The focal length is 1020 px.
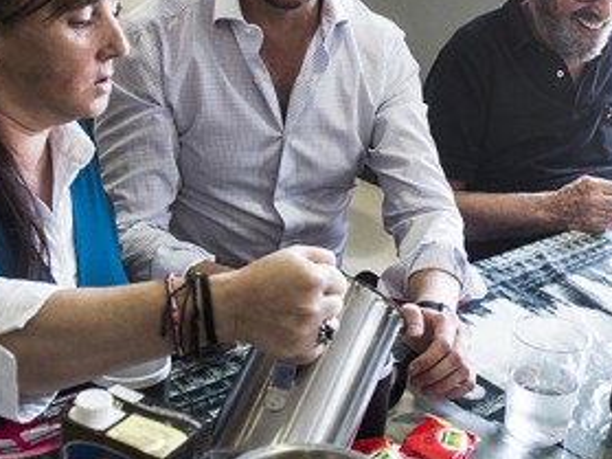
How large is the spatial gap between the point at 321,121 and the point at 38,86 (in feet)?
2.07

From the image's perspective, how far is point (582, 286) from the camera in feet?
5.20

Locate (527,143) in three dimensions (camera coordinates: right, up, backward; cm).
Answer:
(48, 18, -216)

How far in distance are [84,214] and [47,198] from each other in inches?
2.4

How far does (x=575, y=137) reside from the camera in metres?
2.19

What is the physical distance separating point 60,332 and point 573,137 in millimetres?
1476

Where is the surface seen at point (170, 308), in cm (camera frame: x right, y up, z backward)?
(-13, -7, -100)

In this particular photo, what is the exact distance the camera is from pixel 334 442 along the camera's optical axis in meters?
0.96

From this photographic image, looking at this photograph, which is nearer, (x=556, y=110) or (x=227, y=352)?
(x=227, y=352)

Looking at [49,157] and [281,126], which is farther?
[281,126]

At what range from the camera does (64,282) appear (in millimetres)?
1332

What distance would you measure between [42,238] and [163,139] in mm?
478

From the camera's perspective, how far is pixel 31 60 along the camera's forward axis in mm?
1212

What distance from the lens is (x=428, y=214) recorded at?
1.74 m

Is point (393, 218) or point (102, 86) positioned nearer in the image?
point (102, 86)

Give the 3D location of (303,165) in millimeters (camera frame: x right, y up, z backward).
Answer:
(-3, 111, -1786)

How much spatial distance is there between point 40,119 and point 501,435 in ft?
2.18

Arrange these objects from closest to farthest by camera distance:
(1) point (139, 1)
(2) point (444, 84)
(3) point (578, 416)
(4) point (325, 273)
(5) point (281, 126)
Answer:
(4) point (325, 273) → (3) point (578, 416) → (5) point (281, 126) → (2) point (444, 84) → (1) point (139, 1)

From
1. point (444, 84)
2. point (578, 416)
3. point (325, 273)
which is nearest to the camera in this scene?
point (325, 273)

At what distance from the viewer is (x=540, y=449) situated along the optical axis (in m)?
1.14

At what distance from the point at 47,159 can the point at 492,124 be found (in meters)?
1.09

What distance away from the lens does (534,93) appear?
2147 millimetres

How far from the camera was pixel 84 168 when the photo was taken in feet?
4.59
